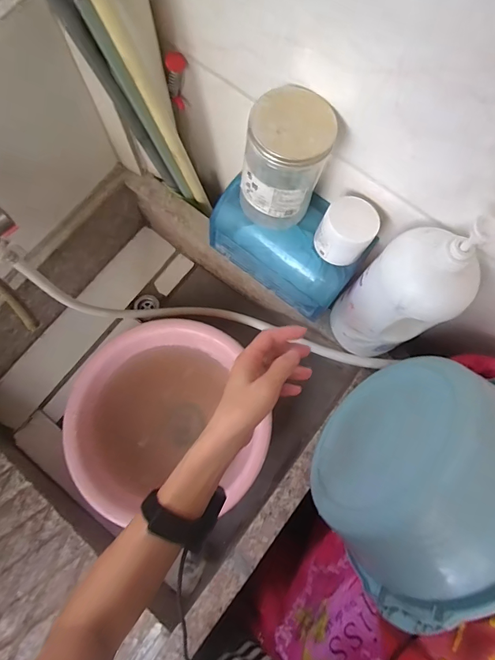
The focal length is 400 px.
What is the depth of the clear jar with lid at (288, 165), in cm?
49.0
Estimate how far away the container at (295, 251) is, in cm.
59.4
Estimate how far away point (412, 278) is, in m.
0.459
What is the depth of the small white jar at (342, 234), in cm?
52.0
